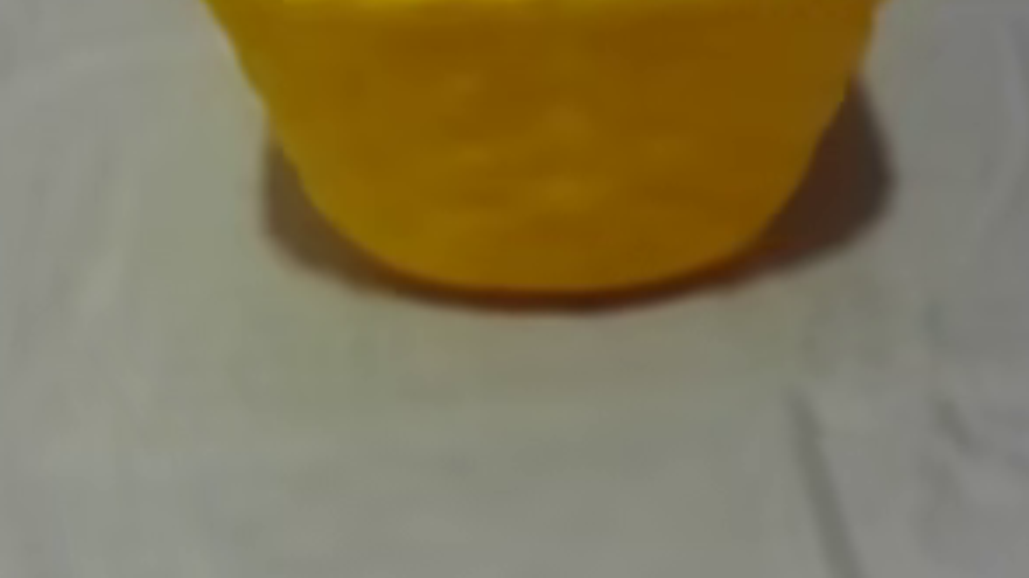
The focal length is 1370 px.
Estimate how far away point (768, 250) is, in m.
0.373
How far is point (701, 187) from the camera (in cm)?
33.5
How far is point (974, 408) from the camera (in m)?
0.338
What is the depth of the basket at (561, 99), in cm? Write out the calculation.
Actual size ≈ 15.2 cm
Edges: (225, 31), (869, 31)
Apparent size = 869 − 225 = 644 px
Depth = focal length × actual size / apparent size = 1370 × 15.2 / 644 = 32.3 cm
